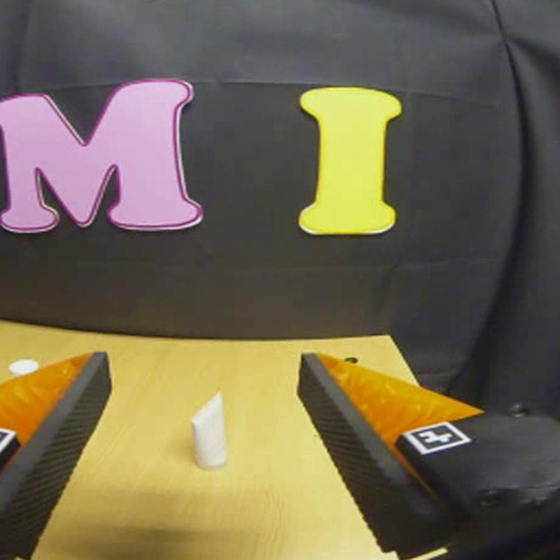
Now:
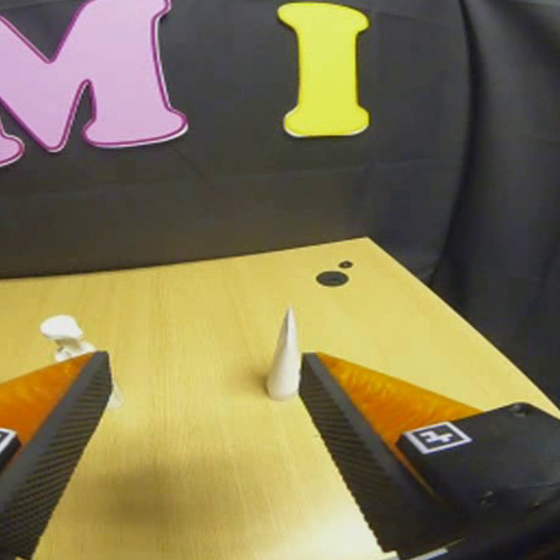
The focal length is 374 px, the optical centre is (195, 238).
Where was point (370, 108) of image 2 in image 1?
[398, 204]
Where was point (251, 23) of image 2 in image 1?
[273, 112]
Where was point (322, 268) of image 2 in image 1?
hidden
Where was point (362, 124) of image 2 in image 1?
[387, 222]
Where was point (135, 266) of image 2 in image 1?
[149, 339]
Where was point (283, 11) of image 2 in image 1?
[306, 99]
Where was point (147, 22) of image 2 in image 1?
[170, 112]
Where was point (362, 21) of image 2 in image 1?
[393, 106]
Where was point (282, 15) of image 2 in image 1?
[305, 103]
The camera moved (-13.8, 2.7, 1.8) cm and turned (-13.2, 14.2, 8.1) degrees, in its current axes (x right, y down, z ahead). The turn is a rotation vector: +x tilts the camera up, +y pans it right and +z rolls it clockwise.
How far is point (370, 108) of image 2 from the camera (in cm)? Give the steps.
Same point in image 1: (398, 204)
Lens distortion: too large to triangulate
Depth ≈ 57.8 cm
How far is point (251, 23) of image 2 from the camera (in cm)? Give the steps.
Same point in image 1: (273, 112)
Lens distortion: too large to triangulate
Depth ≈ 46.9 cm
